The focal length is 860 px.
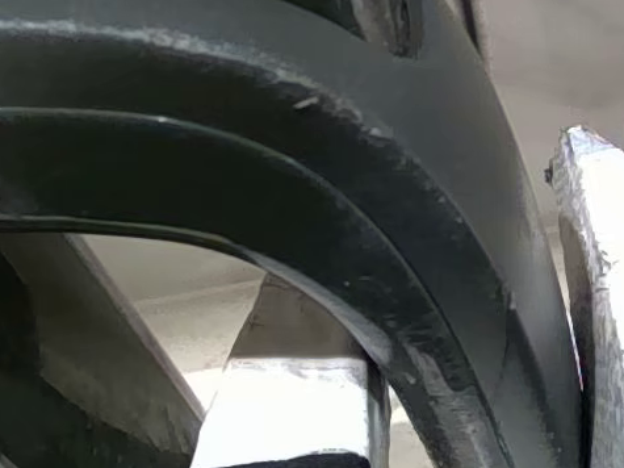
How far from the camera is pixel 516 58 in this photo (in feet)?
1.103

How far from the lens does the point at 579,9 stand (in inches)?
12.74

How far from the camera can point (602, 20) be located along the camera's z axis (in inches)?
12.82

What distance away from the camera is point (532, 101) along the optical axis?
34.7 centimetres

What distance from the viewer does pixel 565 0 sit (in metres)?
0.322
